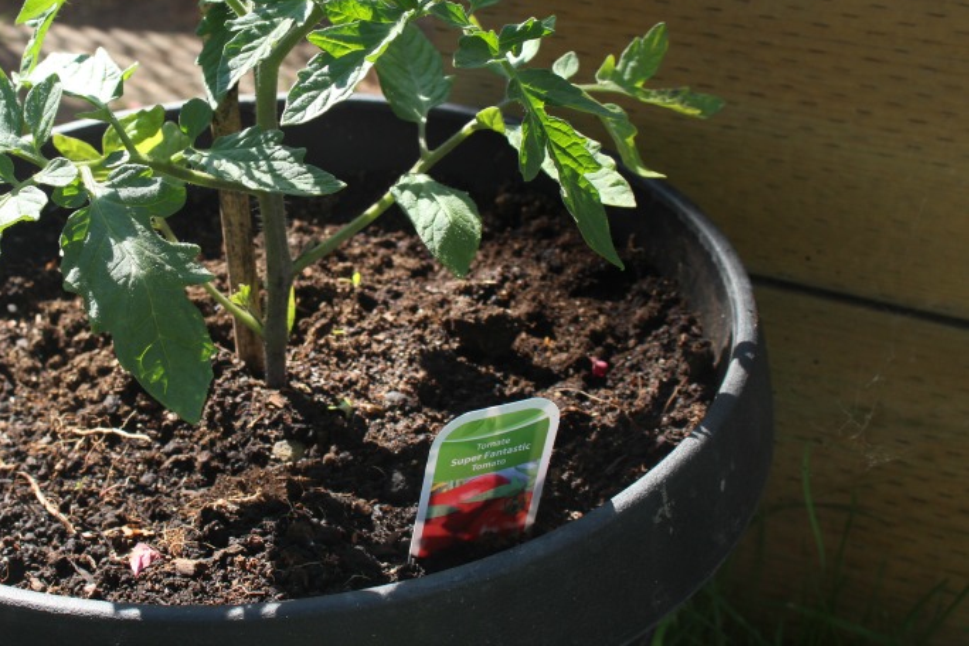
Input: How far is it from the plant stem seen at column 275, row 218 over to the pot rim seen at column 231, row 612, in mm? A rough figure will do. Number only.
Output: 189
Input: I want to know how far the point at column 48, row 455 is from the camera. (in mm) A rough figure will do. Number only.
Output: 825
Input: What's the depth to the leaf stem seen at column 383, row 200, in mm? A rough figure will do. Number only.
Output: 797
